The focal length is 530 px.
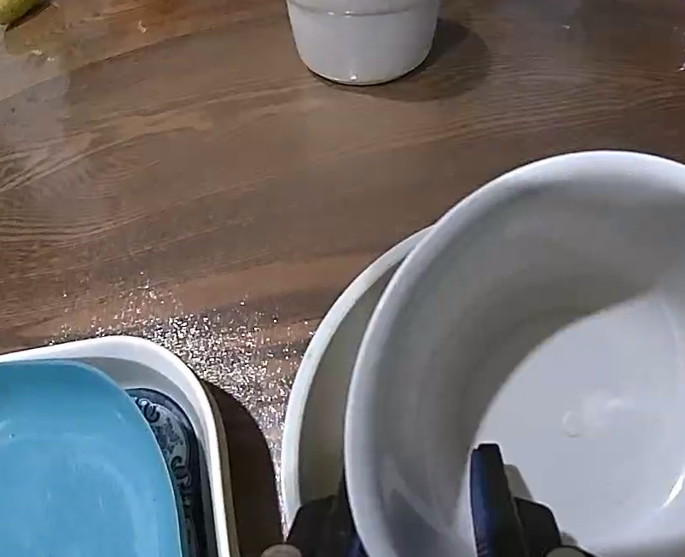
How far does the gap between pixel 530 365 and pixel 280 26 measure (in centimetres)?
26.3

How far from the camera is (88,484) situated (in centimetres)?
15.8

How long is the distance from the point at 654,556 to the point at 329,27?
0.800 feet

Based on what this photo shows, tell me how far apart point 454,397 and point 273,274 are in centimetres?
10.2

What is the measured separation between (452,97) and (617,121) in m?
0.088

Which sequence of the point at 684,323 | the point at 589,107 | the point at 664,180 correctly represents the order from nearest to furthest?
the point at 664,180 → the point at 684,323 → the point at 589,107

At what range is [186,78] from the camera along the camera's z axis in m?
0.282

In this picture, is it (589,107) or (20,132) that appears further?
(20,132)

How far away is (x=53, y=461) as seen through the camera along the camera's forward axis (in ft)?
0.535

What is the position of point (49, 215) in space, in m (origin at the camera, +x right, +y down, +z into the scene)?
(-0.153, -0.035, 0.239)

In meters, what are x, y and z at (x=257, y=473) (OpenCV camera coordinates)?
(-0.031, 0.065, 0.167)

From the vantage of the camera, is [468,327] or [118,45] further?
[118,45]

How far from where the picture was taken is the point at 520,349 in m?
0.134

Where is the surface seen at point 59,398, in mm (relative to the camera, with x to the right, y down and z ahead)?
(-102, 39, 163)

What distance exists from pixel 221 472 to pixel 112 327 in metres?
0.091

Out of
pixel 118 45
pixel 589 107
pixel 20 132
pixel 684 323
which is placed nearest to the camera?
pixel 684 323

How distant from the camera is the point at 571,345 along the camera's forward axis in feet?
0.439

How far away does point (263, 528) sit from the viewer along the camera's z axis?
157 mm

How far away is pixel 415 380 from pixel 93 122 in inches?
10.05

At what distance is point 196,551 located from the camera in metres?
0.138

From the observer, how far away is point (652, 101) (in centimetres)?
24.9

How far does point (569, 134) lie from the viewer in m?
0.236

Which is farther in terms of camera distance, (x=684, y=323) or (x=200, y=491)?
(x=200, y=491)
